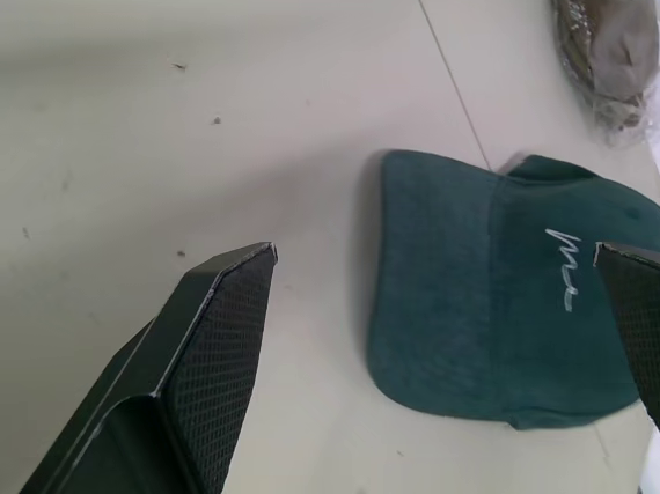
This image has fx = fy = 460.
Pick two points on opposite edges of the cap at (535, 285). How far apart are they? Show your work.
Physical size: about 18.4 cm
Endpoints: (525, 429), (545, 159)
Size in pixels = sqrt((545 - 525)^2 + (429 - 159)^2) = 271 px
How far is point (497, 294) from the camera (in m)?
0.257
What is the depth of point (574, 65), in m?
0.475
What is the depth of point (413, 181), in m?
0.266
